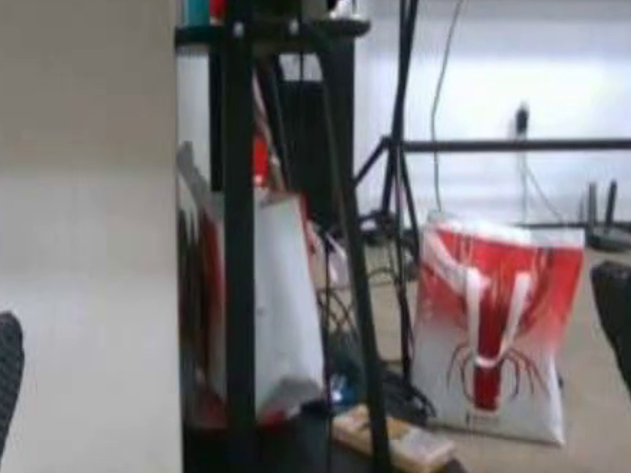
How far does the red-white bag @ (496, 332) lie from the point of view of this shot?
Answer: 129.3 cm
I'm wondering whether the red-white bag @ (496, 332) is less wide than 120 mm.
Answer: no
